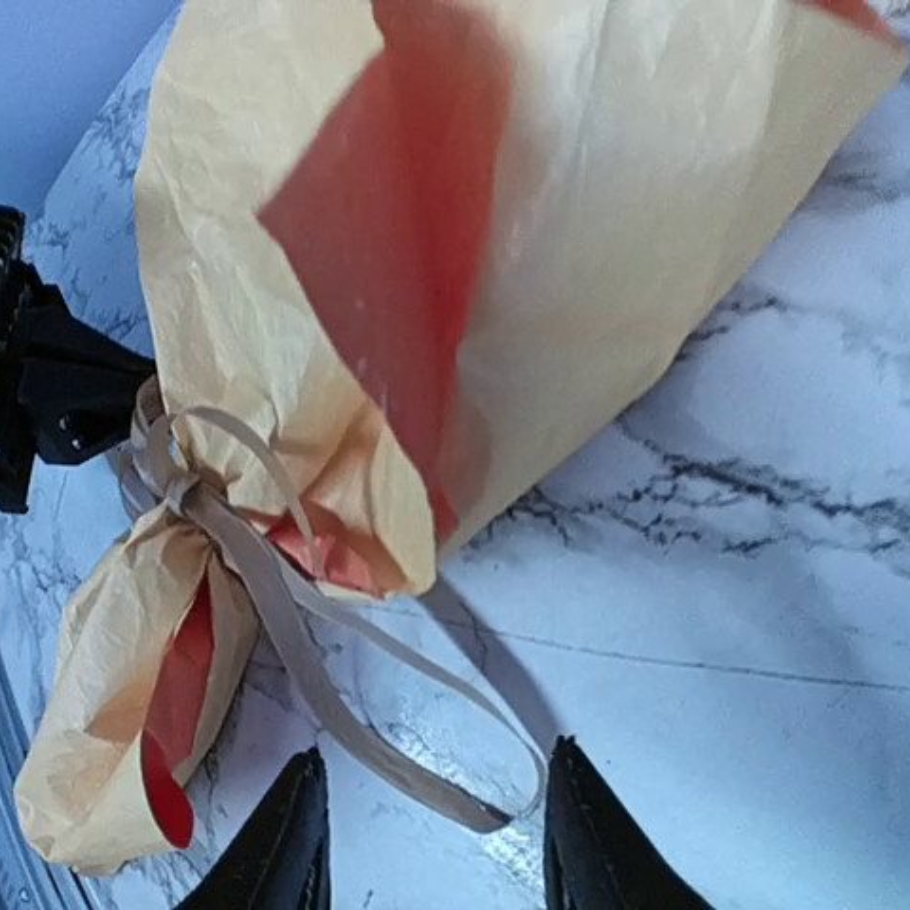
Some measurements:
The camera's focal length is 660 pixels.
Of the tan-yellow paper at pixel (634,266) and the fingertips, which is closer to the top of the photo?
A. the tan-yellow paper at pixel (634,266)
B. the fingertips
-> A
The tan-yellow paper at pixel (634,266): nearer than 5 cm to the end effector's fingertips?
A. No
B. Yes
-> A
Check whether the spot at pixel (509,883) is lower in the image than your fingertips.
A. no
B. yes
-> B
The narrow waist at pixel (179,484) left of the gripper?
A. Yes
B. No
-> A
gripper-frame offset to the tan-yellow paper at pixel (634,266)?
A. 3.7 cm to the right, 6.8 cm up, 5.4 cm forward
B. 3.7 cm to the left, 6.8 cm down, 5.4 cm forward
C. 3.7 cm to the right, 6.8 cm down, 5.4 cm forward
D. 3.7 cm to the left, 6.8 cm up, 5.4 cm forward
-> A
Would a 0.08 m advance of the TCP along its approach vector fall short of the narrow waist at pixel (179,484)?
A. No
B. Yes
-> B
